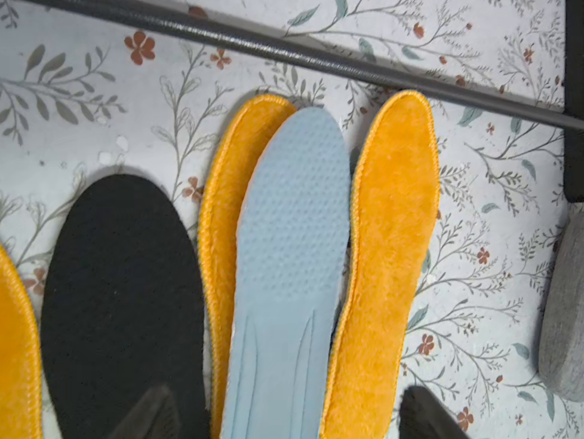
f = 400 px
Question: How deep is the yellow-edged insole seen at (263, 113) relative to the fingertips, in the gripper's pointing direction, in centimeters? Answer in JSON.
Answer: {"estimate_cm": 17.2}

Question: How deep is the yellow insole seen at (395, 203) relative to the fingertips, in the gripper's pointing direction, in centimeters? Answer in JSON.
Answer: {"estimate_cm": 18.3}

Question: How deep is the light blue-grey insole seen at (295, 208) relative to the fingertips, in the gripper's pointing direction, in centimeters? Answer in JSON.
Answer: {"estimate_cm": 15.2}

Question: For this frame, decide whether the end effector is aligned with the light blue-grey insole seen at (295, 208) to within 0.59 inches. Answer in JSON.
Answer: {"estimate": false}

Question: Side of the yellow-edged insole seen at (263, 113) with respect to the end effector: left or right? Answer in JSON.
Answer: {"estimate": "left"}

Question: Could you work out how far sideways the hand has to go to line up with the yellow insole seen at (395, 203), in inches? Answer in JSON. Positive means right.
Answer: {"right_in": 2.7}

